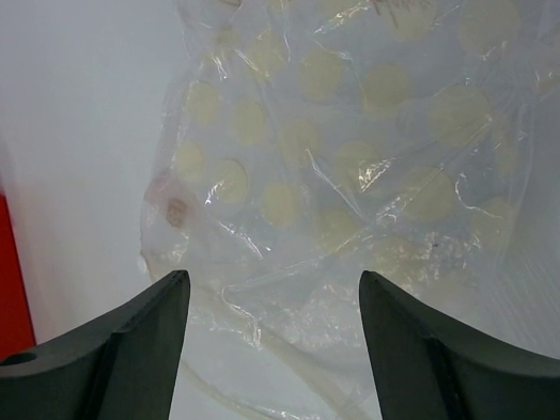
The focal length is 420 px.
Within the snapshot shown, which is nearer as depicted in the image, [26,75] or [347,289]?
[347,289]

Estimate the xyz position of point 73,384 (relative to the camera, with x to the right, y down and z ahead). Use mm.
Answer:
(-33, 28, 66)

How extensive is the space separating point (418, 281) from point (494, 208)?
55 mm

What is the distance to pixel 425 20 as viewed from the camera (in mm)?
212

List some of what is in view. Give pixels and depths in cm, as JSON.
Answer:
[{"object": "zip-top bag", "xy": [359, 158], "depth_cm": 23.9}]

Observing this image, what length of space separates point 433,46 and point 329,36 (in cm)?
5.9

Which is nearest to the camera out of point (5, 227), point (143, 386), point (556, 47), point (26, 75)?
point (143, 386)

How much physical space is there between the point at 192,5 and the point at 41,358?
275 mm

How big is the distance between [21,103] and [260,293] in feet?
1.079

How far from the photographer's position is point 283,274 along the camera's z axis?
276 mm

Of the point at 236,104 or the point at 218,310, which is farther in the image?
the point at 218,310

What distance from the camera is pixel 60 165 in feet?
1.316

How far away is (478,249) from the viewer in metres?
0.211

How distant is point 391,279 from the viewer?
237mm

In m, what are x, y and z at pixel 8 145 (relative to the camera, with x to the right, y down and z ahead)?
(-0.295, -0.069, 0.451)

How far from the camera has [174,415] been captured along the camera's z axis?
35.5 centimetres

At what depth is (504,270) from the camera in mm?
205

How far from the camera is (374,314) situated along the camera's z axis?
0.130 meters
